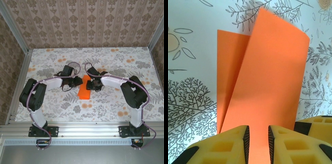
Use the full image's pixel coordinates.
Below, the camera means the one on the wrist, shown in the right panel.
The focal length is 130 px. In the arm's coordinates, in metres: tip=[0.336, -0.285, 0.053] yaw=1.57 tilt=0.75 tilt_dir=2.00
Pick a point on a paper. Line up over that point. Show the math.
Paper: pixel (265, 86)
Spot straight below the gripper: (233, 115)
Error right in the image ≈ 0.035 m
Error up in the image ≈ 0.023 m
Image right, in the arm's axes = (cos(yaw), sin(yaw)) = (cos(1.57), sin(1.57)) = (0.001, 1.000)
Image up, in the arm's axes = (-sin(yaw), cos(yaw)) = (-1.000, 0.001)
Move = error right × image right + error up × image up = 0.035 × (0.001, 1.000) + 0.023 × (-1.000, 0.001) = (-0.023, 0.035) m
Target = tip + move = (0.336, -0.285) + (-0.023, 0.035) = (0.313, -0.250) m
Length of the move = √((-0.023)² + 0.035²) = 0.042 m
Lined up before moving (within 0.02 m)? 0.042 ≥ 0.02, so no
